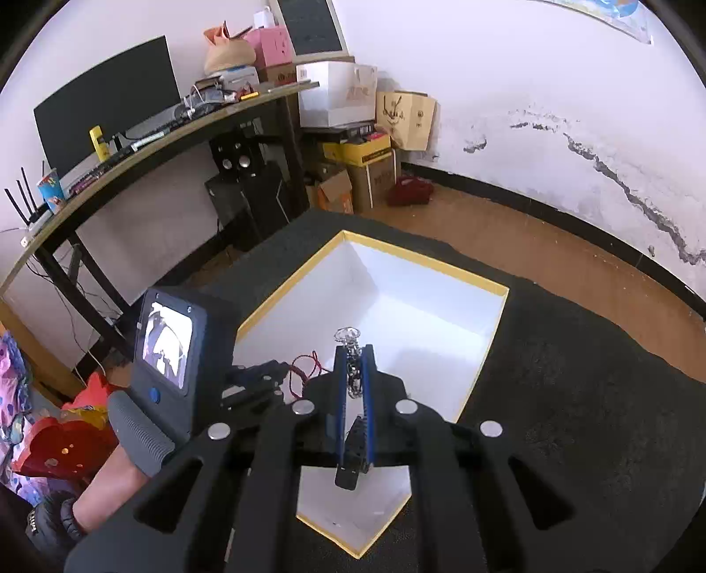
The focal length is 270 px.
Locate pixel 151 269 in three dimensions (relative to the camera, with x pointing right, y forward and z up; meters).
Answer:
(-1.007, 1.059, 0.096)

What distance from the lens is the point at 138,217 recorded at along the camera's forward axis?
0.901 meters

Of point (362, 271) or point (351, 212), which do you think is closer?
point (362, 271)

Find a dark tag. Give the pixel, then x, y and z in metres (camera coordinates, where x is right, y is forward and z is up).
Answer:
(351, 459), at (-0.003, 0.220, -0.163)

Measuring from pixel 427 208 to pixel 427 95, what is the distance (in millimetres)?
670

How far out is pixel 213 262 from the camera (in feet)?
4.305

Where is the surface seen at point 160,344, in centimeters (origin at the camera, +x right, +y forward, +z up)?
(-12.2, 13.5, -3.6)

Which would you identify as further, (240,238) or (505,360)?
(240,238)

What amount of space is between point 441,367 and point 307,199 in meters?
0.888

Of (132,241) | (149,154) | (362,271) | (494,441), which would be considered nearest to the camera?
(494,441)

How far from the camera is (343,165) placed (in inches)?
49.08

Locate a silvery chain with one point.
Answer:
(353,370)

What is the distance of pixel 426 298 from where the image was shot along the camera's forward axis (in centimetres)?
36.8

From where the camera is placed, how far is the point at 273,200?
1.074 metres

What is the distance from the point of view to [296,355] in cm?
37.3

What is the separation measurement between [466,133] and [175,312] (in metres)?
1.587

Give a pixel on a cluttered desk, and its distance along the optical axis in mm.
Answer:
(146, 146), 473 mm

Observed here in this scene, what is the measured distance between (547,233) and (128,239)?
2.098m

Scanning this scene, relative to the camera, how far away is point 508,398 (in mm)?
289

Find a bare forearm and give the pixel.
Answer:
[115, 489]

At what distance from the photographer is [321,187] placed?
3.707 feet
